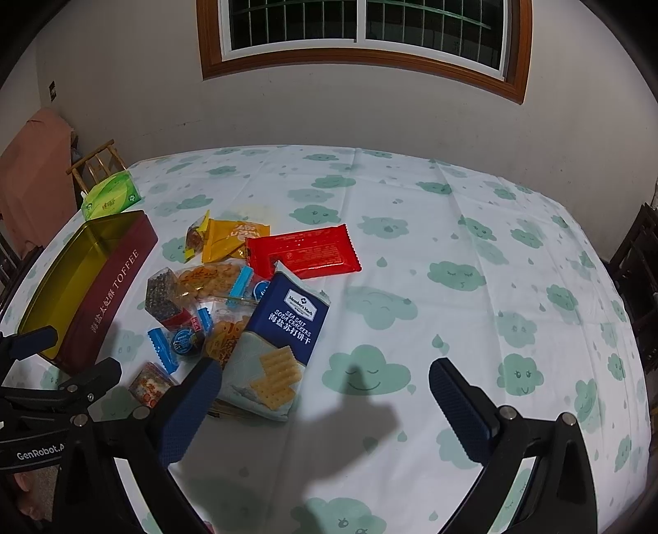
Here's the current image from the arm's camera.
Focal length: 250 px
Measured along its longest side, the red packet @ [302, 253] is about 110 millimetres.
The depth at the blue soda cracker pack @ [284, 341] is 183 millimetres.
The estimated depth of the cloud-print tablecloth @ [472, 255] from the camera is 279 millimetres.
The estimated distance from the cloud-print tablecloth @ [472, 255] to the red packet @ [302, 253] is 211 millimetres.
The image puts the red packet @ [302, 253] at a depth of 255 millimetres.
